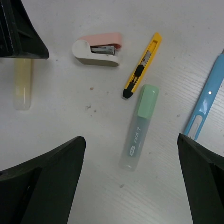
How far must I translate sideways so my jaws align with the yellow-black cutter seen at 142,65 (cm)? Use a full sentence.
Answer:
Taken left-right from the claw, the yellow-black cutter seen at 142,65 is located 1.2 centimetres to the right.
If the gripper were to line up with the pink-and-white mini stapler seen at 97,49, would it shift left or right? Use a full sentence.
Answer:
The side of the gripper that the pink-and-white mini stapler seen at 97,49 is on is the left.
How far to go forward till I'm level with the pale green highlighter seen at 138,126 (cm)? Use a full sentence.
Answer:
Ignoring sideways offset, the pale green highlighter seen at 138,126 is ahead of the fingertips along the gripper's axis by 6.7 centimetres.
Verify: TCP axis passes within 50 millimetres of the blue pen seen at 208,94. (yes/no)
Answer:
no
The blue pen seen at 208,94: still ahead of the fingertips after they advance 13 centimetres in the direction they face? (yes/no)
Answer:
no
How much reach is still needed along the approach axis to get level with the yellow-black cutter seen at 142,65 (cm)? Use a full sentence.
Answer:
The fingertips would come level with the yellow-black cutter seen at 142,65 after a forward move of 13.6 centimetres.
